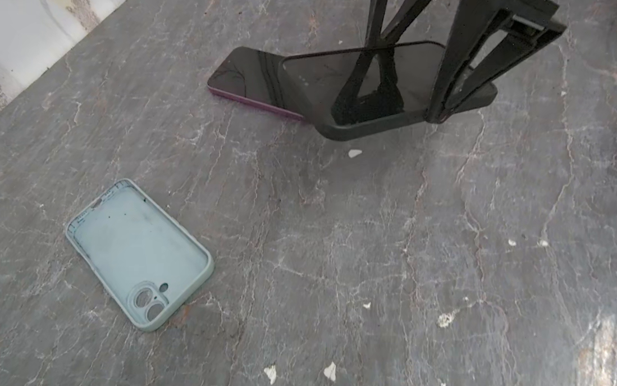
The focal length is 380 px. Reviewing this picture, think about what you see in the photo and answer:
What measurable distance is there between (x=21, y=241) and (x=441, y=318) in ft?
1.268

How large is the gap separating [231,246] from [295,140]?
118 mm

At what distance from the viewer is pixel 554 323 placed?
24.2 centimetres

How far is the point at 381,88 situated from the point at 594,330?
0.637ft

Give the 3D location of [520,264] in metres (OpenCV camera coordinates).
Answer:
(0.149, 0.047, 0.267)

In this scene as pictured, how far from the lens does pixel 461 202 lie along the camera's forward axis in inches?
11.91

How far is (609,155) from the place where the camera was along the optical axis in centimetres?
30.3

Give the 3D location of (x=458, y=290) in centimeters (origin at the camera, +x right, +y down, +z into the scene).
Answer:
(10.5, 6.4, 26.4)

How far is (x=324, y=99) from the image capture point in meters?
0.228

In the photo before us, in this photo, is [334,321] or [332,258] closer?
[334,321]

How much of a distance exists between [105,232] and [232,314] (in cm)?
15.7

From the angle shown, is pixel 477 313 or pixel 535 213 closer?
pixel 477 313

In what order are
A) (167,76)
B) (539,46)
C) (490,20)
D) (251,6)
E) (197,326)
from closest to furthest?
(490,20) → (539,46) → (197,326) → (167,76) → (251,6)

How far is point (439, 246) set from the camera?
284 millimetres

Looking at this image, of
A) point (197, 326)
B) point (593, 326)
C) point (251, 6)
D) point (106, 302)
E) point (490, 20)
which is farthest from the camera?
point (251, 6)

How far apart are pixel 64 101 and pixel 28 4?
17.5 cm

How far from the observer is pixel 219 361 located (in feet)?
0.865

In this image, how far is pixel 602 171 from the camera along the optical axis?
0.296m

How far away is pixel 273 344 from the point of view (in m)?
0.264

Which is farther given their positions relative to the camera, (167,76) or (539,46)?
(167,76)

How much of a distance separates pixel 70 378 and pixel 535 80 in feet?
1.515

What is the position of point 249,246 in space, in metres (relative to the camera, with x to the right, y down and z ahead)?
(-0.049, 0.042, 0.312)

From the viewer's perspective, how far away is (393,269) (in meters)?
0.280
